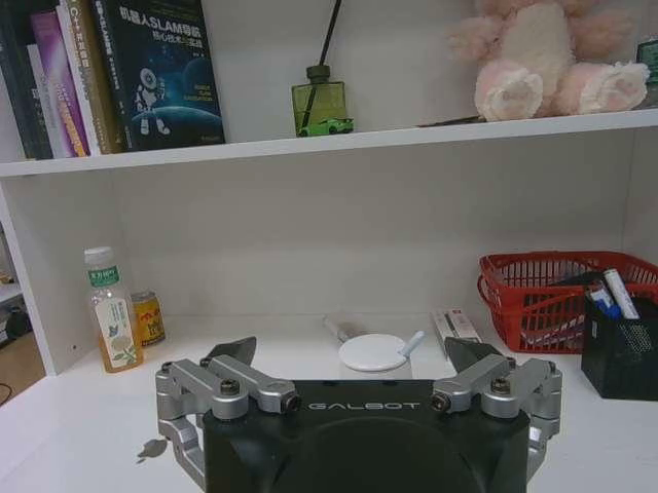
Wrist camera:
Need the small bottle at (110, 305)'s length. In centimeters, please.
20.0
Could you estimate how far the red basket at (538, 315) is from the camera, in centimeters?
57.2
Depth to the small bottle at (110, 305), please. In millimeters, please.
617
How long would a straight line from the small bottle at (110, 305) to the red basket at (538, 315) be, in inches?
25.1
